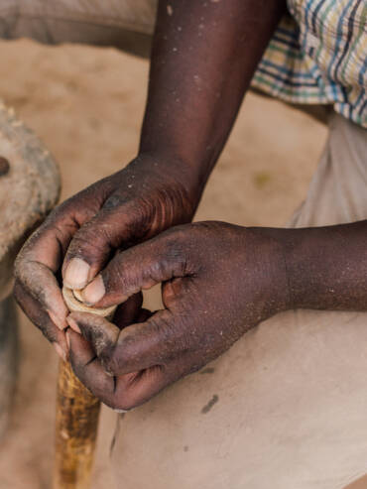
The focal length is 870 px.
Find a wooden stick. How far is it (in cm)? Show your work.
Location: (75, 419)
Edges: (71, 488), (79, 296)
Apparent span = sqrt((79 - 71)^2 + (488 - 296)^2) = 192 px
Physical span: about 13.0 cm
Distance = focal length * physical span / apparent span = 870 * 13.0 / 192 = 58.9 cm
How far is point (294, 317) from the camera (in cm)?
52.6
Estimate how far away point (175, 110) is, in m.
0.562
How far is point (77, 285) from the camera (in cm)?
47.1
